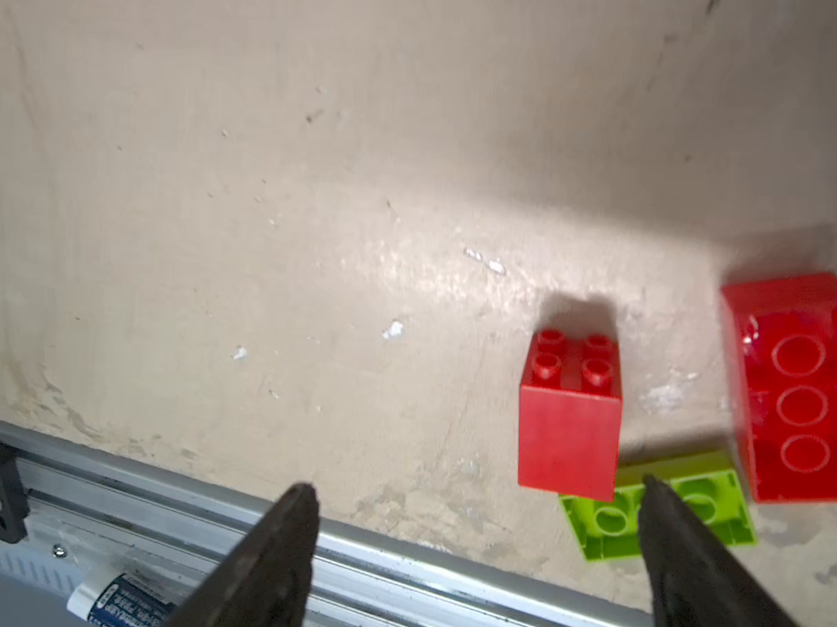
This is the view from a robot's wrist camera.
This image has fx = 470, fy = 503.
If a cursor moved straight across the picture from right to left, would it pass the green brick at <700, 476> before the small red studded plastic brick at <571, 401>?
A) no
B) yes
B)
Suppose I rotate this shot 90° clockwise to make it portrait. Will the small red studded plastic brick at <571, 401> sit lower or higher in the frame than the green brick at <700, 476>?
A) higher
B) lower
A)
